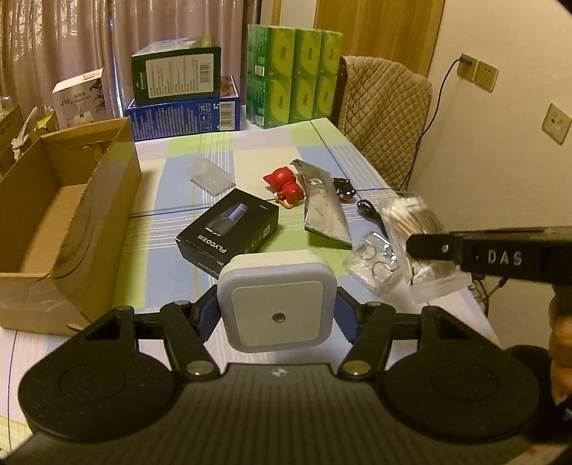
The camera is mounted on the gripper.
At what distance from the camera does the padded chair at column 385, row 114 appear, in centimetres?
84.0 cm

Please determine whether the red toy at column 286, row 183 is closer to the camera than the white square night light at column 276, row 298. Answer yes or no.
no

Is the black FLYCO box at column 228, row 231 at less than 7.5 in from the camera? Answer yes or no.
no

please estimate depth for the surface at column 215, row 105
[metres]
0.568 m

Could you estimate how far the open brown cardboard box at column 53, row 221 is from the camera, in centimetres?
36.0 cm

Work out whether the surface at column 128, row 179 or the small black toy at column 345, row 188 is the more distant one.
the small black toy at column 345, row 188

